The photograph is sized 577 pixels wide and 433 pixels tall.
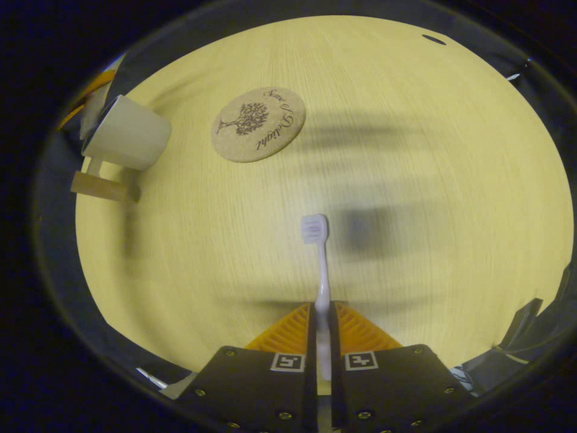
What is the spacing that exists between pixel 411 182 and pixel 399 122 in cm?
7.4

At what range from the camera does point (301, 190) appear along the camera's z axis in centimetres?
17.1

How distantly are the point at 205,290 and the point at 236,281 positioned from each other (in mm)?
45

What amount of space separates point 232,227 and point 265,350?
0.130 metres

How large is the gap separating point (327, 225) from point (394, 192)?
68 mm

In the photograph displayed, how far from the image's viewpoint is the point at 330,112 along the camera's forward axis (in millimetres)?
172

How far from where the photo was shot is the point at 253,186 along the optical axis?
183mm

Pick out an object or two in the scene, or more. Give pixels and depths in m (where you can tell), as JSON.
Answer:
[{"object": "white cup", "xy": [127, 133]}, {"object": "desktop", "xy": [419, 180], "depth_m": 0.147}, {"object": "round cork coaster", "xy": [258, 124], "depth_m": 0.188}, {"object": "white toothbrush", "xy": [324, 290], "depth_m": 0.147}, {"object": "wooden handle", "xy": [100, 186]}]

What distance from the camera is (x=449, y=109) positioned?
13.9 centimetres

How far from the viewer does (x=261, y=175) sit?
18.2cm

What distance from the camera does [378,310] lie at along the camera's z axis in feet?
0.476

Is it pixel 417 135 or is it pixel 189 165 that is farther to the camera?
pixel 189 165

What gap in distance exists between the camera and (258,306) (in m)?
0.172

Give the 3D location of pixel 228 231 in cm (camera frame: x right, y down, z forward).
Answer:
(-5.8, 1.5, 18.5)

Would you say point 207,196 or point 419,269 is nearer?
point 419,269

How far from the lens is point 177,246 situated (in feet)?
0.661

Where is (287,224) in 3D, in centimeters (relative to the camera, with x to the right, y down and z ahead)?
(-0.1, 0.8, 17.2)
